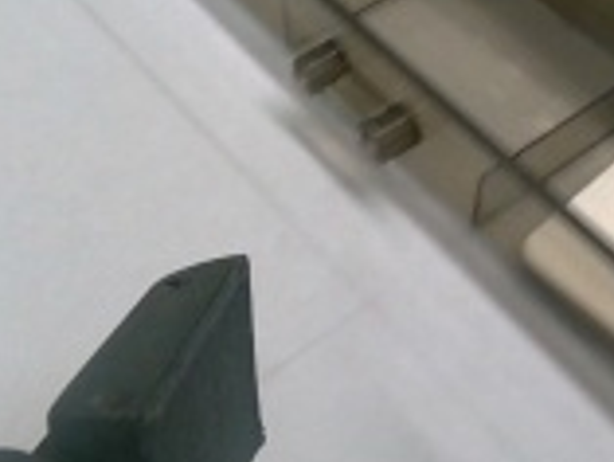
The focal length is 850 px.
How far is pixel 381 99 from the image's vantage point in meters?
0.187

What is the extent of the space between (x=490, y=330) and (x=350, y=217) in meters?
0.041

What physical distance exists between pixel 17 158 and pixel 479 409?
11.9 cm

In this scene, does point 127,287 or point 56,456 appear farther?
point 127,287

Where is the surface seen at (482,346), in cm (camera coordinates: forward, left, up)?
(17.0, -3.6, -2.4)

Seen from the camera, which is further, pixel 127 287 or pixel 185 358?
pixel 127 287

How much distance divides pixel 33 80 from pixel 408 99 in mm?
97

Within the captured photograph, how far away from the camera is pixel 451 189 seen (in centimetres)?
18.4

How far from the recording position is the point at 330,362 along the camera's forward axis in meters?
0.170

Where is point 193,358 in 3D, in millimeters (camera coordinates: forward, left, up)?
(81, 10, -12)

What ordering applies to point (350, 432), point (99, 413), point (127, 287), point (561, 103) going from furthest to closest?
point (561, 103) > point (127, 287) > point (350, 432) > point (99, 413)

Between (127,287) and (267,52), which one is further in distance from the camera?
(267,52)

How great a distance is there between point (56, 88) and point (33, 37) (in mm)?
21

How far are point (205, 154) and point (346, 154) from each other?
33mm

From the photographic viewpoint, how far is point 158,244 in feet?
0.619

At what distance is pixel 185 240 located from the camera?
189mm

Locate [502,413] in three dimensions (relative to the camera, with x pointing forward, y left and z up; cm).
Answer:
(16.1, -3.8, -3.5)

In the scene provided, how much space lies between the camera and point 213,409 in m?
0.087

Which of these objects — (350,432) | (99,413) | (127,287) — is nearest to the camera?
(99,413)

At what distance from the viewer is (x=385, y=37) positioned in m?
0.222

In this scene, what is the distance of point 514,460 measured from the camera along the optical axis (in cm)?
15.5

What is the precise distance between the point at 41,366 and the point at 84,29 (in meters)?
0.098

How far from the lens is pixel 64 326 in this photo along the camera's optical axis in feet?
0.581
